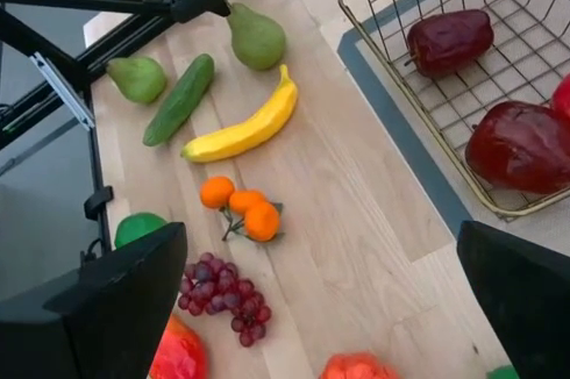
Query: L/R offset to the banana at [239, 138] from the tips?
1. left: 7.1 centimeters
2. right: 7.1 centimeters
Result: 1
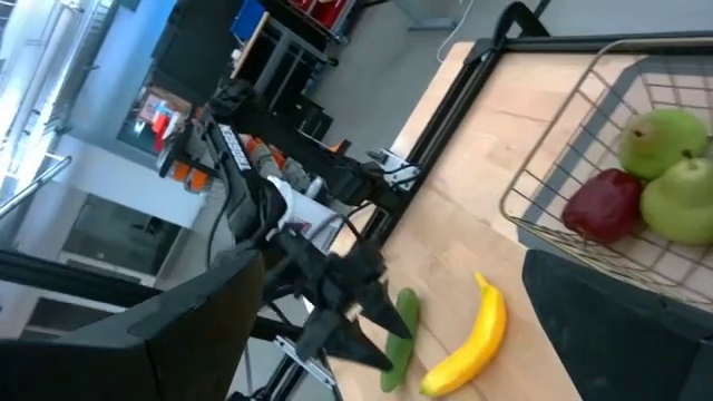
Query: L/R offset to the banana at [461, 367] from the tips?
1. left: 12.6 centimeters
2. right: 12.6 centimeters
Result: 2
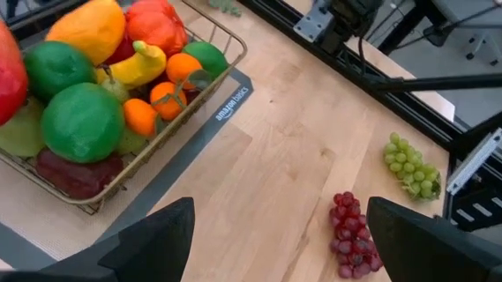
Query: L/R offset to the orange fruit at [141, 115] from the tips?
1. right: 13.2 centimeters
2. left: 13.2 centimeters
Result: 2
